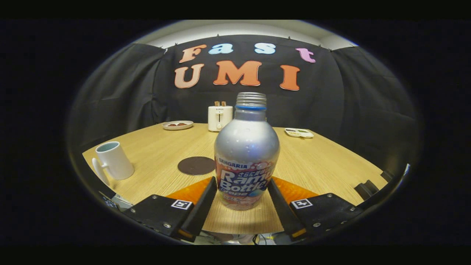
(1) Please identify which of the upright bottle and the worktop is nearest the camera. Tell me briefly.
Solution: I'd say the upright bottle.
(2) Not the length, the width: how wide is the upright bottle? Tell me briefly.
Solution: Something like 6.2 centimeters.
